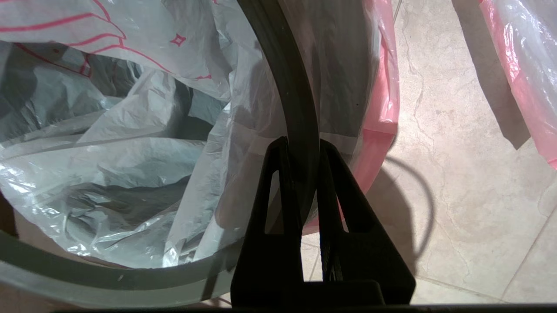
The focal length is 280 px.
What's the z-distance of the point at (484,82) from the camera? [centimetres] Reply in plain English.
It's roughly 36.0 centimetres from the lens.

the point at (313,159) further than 5 centimetres from cam
Write 1 for yes and 0 for no.
1

So how far is the point at (39,198) from the point at (27,200)? [centimetres] Reply in plain English.
0.7 centimetres or so.

